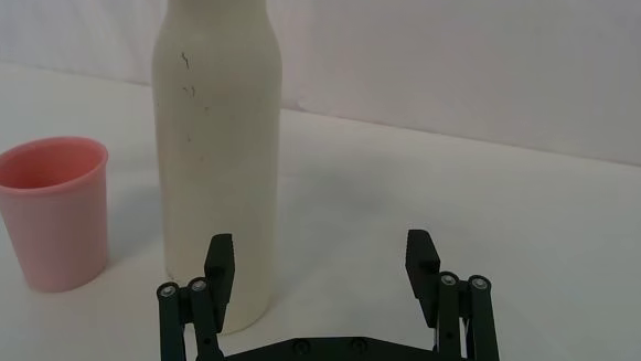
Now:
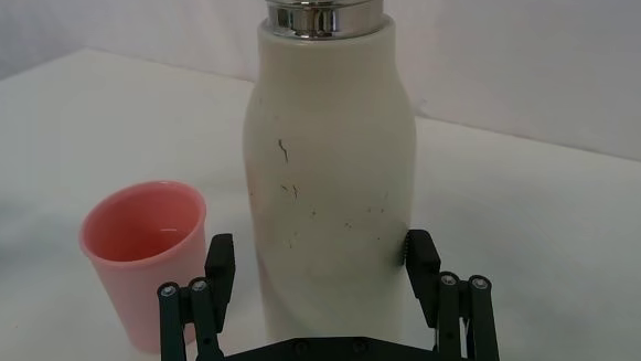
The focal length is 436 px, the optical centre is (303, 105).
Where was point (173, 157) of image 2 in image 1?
hidden
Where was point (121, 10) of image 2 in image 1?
[7, 13]
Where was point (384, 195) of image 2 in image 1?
[257, 93]
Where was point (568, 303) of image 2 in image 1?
[407, 228]
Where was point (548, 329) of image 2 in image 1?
[392, 244]
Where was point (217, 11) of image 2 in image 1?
[113, 16]
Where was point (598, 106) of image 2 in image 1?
[434, 95]
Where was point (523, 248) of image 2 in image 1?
[377, 197]
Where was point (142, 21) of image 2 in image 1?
[31, 24]
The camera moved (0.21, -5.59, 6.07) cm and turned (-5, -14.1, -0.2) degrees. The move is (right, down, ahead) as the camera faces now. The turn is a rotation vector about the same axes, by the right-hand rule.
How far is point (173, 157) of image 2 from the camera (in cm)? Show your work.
Same point in image 1: hidden, so can't triangulate
Depth by eye ≈ 45.7 cm
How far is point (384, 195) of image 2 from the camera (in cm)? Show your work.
Same point in image 1: (257, 93)
Lens distortion: small
Without the rotation = (257, 93) rotated by (5, 14.1, 0.2) degrees = (365, 54)
Disparity in y = 54 − 195 = -141 px
Pixels from centre = 54 − 105 = -51 px
Depth = (focal length × move down − pixels from centre × move ahead) ÷ disparity = (436 × (-5.59) − (-51) × 6.07) ÷ (-141) = (-2437.24 − (-309.57)) ÷ (-141) = -2127.67 ÷ (-141) = 15.1 cm
